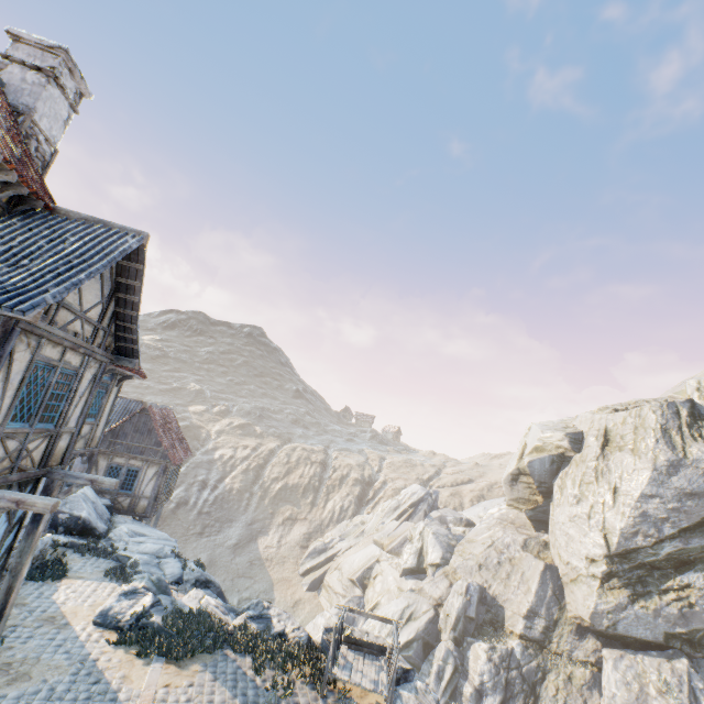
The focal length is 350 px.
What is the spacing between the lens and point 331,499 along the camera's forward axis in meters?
50.3

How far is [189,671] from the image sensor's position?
28.6ft

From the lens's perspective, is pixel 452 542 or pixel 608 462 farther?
pixel 452 542

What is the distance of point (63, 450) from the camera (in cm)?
877

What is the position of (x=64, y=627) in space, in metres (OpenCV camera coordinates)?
(-7.62, 7.30, 9.32)

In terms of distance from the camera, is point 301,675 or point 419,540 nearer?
point 301,675

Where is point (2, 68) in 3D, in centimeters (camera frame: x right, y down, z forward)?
(-912, -739, 919)

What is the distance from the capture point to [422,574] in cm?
3055

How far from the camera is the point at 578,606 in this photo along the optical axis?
21.9m

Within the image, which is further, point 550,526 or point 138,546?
point 550,526

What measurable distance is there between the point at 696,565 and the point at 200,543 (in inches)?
1602

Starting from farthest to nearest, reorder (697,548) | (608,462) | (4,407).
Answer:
(608,462), (697,548), (4,407)

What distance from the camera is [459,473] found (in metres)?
63.3

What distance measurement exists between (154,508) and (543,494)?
95.1ft

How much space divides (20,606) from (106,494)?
409 inches

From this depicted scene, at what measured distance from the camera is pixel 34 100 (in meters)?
9.20

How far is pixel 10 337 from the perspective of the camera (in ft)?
20.3

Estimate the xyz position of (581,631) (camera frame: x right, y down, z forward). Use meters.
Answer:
(14.07, 17.17, 21.59)

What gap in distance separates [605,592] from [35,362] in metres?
28.6

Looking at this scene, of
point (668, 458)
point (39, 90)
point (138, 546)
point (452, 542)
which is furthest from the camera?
point (452, 542)

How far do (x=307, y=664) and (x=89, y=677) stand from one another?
5.29 m

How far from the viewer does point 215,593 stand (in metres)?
13.3

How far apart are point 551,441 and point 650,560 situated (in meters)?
11.2
